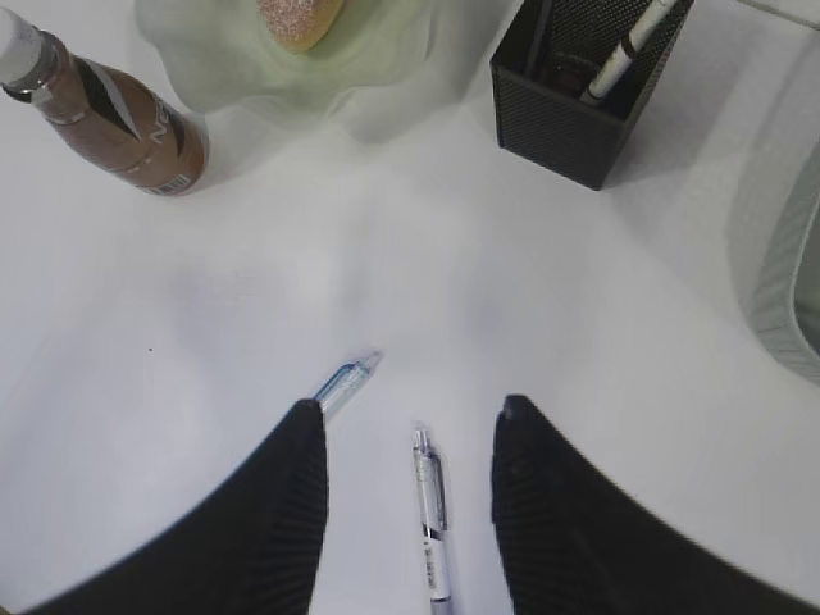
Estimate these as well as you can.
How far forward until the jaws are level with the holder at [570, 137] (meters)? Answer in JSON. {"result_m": 0.236}
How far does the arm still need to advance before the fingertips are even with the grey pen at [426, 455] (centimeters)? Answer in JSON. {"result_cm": 20.3}
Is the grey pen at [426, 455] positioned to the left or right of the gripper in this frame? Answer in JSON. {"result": "right"}
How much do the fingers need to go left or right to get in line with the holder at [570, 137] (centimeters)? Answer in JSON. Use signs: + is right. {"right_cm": 9.2}
